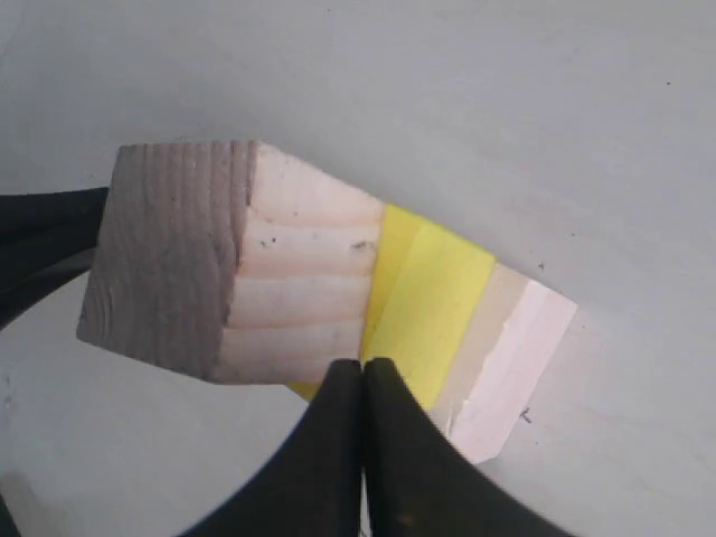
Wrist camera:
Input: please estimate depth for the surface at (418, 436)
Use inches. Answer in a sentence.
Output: Looking through the camera, the surface at (418, 436) is about 3.3in away.
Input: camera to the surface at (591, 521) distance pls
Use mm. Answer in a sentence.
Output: Looking through the camera, the surface at (591, 521) is about 233mm away.
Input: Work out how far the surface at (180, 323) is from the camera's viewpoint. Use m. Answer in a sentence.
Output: Measured from the camera, the surface at (180, 323) is 0.114m away.
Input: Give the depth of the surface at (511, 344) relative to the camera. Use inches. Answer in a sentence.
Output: The z-distance from the camera to the surface at (511, 344) is 7.9in.
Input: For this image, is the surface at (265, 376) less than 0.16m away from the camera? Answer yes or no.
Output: yes
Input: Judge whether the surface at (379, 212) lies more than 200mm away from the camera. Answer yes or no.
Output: no
